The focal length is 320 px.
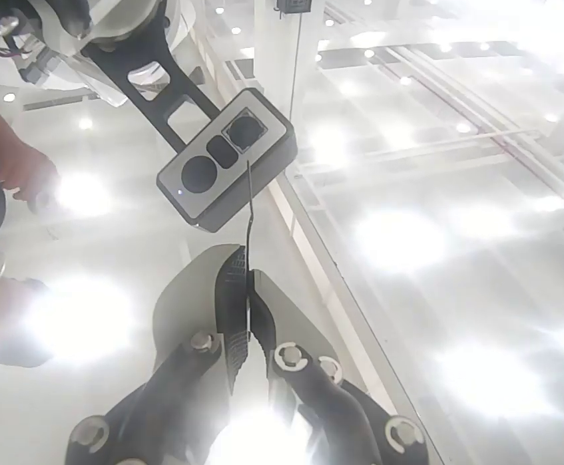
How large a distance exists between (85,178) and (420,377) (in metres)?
5.721

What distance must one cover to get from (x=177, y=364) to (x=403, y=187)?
18.611 feet

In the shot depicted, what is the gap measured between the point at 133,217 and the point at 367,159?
4020mm

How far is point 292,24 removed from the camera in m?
6.054

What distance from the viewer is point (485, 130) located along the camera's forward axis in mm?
5783

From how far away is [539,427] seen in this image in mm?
3431

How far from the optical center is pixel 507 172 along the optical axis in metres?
5.096

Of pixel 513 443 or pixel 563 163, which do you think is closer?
pixel 513 443

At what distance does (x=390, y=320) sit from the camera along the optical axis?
4.346m

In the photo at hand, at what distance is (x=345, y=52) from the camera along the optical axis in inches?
286.54

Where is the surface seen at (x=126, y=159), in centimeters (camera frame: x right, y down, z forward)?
(-261.1, -123.4, 531.4)

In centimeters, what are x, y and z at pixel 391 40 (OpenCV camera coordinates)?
(212.7, -375.4, 683.8)

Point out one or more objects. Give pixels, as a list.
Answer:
- thin strip (251, 217)

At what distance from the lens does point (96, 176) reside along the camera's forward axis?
16.529ft

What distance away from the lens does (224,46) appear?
6743mm

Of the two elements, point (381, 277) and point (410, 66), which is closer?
point (381, 277)

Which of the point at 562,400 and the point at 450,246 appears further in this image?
the point at 450,246

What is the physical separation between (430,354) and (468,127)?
4.037 m
